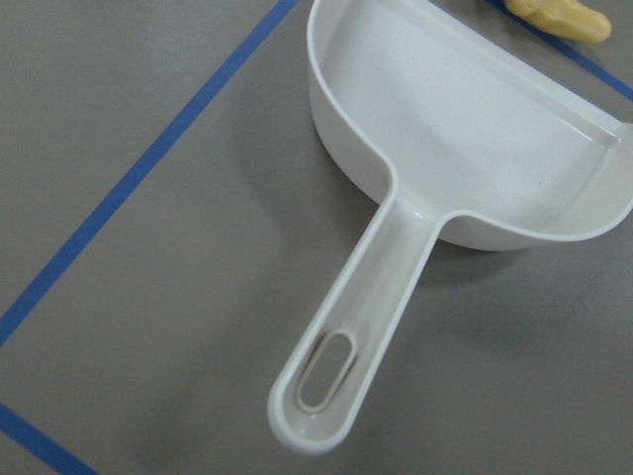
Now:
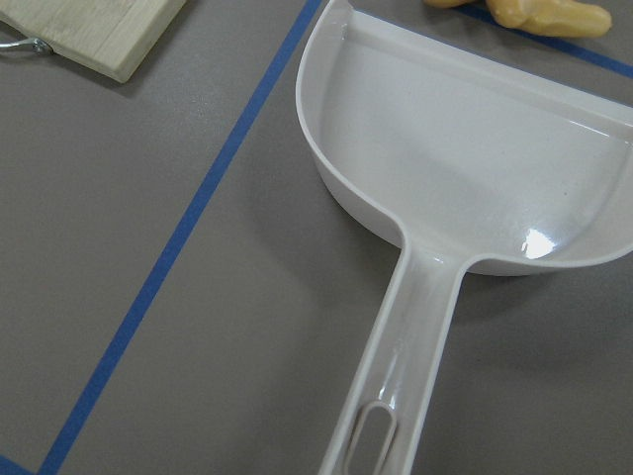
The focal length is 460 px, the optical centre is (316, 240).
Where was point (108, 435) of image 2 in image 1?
[45, 340]
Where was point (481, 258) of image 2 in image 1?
[460, 214]
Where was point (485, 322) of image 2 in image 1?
[446, 289]
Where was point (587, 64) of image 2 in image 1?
[580, 68]
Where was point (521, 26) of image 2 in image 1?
[529, 17]
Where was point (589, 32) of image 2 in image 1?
[589, 37]
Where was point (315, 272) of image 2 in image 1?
[290, 212]
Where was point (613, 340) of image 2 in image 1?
[560, 326]
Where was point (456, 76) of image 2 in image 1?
[459, 51]
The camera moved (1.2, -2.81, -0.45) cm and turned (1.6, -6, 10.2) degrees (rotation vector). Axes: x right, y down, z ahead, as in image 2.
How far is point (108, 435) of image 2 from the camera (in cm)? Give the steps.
Match in image 1: (45, 340)
Lens distortion: small
Corrected for the turn = (45, 340) rotated by (-1.6, 6, -10.2) degrees = (126, 388)
Shift in y = 388 − 435 = -47 px
Pixels from centre = 388 − 240 = 148 px
Depth = (focal length × move down − pixels from centre × move ahead) ÷ shift = (460 × (-2.81) − 148 × (-0.45)) ÷ (-47) = (-1292.6 − (-66.6)) ÷ (-47) = -1226 ÷ (-47) = 26.1 cm
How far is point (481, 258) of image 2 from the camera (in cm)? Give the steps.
Match in image 1: (460, 214)
Lens distortion: small
Corrected for the turn = (460, 214) rotated by (-1.6, 6, -10.2) degrees = (508, 196)
Shift in y = 196 − 258 = -62 px
Pixels from centre = 196 − 240 = -44 px
Depth = (focal length × move down − pixels from centre × move ahead) ÷ shift = (460 × (-2.81) − (-44) × (-0.45)) ÷ (-62) = (-1292.6 − 19.8) ÷ (-62) = -1312.4 ÷ (-62) = 21.2 cm
